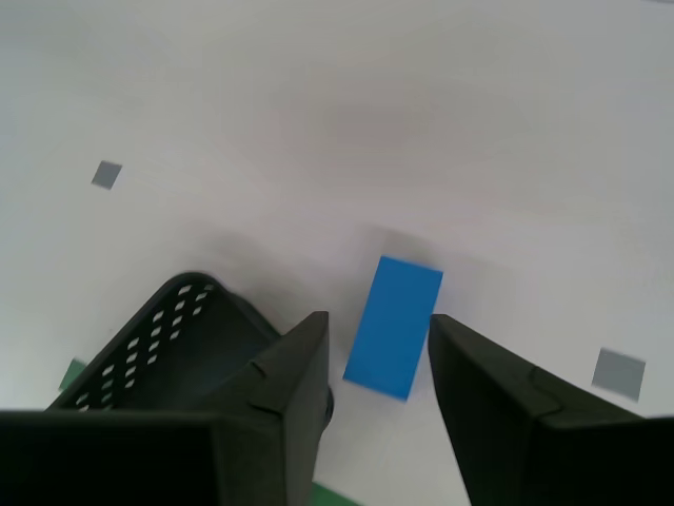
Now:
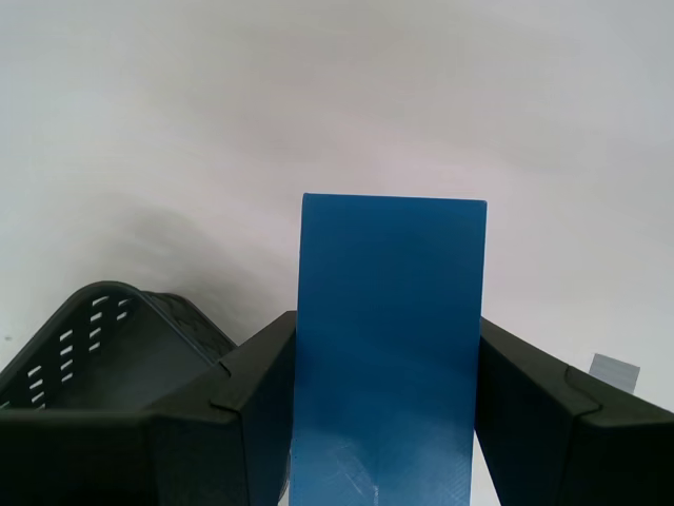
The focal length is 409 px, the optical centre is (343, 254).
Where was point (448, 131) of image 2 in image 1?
[458, 167]
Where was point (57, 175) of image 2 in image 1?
[159, 209]
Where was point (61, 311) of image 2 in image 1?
[158, 294]
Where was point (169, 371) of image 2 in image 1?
[229, 361]
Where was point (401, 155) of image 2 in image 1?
[421, 187]
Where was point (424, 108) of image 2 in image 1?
[439, 150]
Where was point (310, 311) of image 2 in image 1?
moved
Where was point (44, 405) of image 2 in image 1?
[134, 380]
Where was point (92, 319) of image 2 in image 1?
[176, 308]
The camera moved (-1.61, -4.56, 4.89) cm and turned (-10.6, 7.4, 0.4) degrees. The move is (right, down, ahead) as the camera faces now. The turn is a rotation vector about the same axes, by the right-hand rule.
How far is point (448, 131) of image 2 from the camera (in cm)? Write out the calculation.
Match in image 1: (458, 167)
Lens distortion: small
Corrected for the turn = (458, 167) rotated by (10.6, -7.4, -0.4) degrees = (407, 87)
Parallax in y = 87 - 131 = -44 px
Pixels from centre = 87 - 254 = -167 px
Depth = (focal length * move down - pixels from centre * move ahead) / parallax = (409 * (-4.56) - (-167) * 4.89) / (-44) = (-1865.04 - (-816.63)) / (-44) = -1048.41 / (-44) = 23.8 cm
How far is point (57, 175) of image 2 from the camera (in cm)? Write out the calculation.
Match in image 1: (159, 209)
Lens distortion: small
Corrected for the turn = (159, 209) rotated by (10.6, -7.4, -0.4) degrees = (81, 125)
Parallax in y = 125 - 175 = -50 px
Pixels from centre = 125 - 254 = -129 px
Depth = (focal length * move down - pixels from centre * move ahead) / parallax = (409 * (-4.56) - (-129) * 4.89) / (-50) = (-1865.04 - (-630.81)) / (-50) = -1234.23 / (-50) = 24.7 cm
